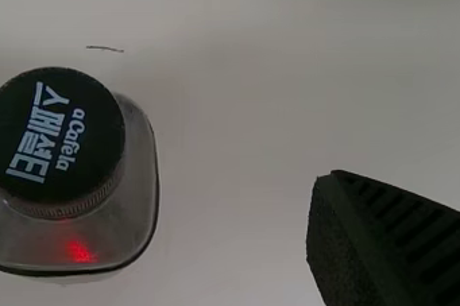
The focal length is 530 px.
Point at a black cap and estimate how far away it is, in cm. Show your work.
Location: (50, 139)
Edge pixels: (51, 68), (51, 217)
Size in pixels = 217 - 68 = 149 px
True size ≈ 4.1 cm
Depth = focal length × true size / size in pixels = 530 × 4.1 / 149 = 14.6 cm
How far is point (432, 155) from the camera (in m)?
0.331
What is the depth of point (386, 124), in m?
0.333
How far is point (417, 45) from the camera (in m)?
0.352
